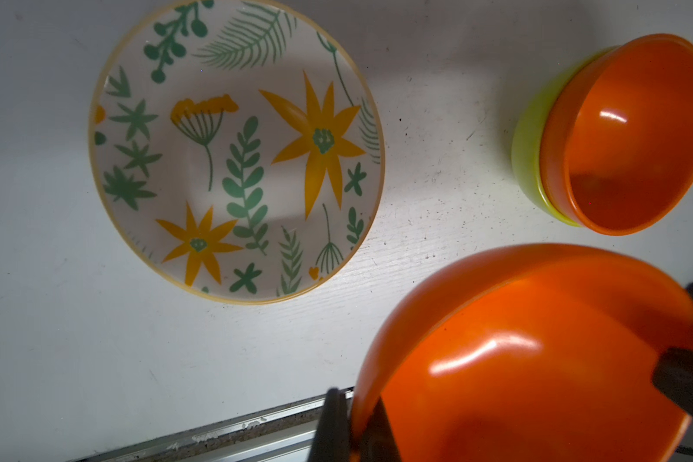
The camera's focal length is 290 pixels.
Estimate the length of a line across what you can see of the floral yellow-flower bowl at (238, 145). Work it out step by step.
Real span ~ 11.9 cm
Opposite edges: (92, 170), (380, 126)
Apparent span = sqrt((380 - 92)**2 + (170 - 126)**2) = 291 px
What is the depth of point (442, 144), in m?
0.24
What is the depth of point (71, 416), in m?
0.24
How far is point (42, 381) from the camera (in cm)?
22.6
